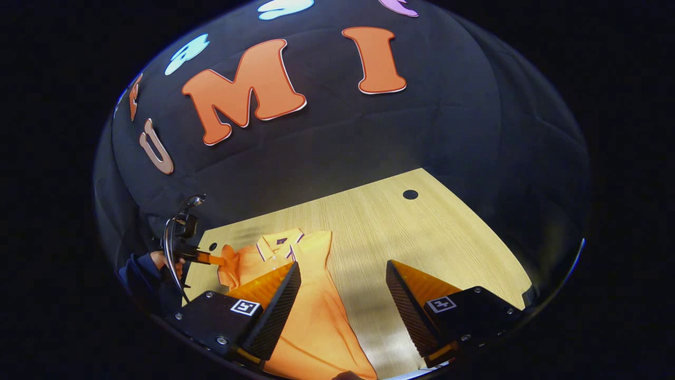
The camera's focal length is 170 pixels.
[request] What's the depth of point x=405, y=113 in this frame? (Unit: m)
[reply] 0.471
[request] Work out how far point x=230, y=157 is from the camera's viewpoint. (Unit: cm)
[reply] 46.2
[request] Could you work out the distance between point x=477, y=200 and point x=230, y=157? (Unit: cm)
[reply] 119.4
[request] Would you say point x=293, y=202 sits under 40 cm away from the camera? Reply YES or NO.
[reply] NO
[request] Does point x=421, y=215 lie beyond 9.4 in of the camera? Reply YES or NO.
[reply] YES
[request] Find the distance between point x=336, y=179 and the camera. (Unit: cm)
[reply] 62.9
